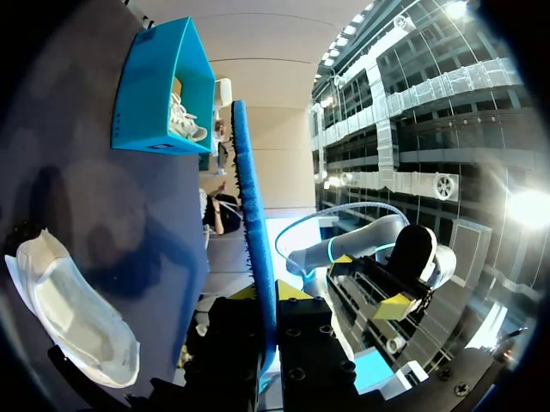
farther item, the surface at (197, 167) vs the surface at (217, 217):
The surface at (217, 217).
distance from camera to the surface at (375, 160):
455 cm.
range to the surface at (412, 119):
305 cm.
the surface at (308, 179) z-depth:
244 cm.
farther object (the surface at (271, 318) | the surface at (283, 172)):
The surface at (283, 172).
spatial distance the surface at (308, 179) to the surface at (412, 119):
351 cm.
spatial distance the surface at (217, 217) to the surface at (283, 172):
111 cm.
